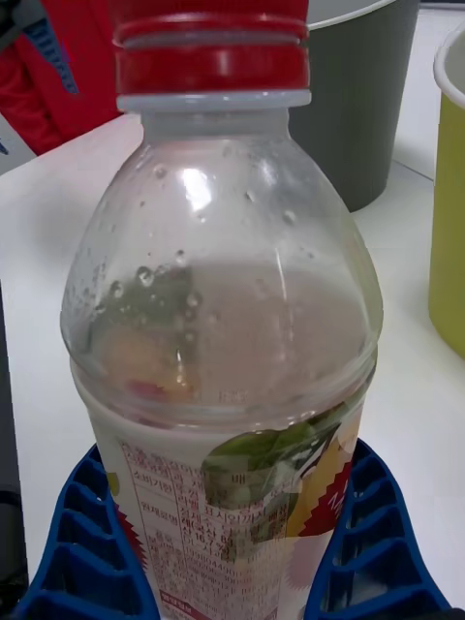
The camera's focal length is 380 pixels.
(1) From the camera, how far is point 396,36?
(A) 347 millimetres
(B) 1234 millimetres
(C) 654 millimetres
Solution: (A)
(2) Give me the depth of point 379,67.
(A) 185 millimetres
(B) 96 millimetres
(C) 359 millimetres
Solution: (C)
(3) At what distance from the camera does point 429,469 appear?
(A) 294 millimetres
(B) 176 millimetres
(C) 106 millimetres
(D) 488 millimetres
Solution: (A)
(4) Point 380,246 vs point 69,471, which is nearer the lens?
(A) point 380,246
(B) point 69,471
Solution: (B)
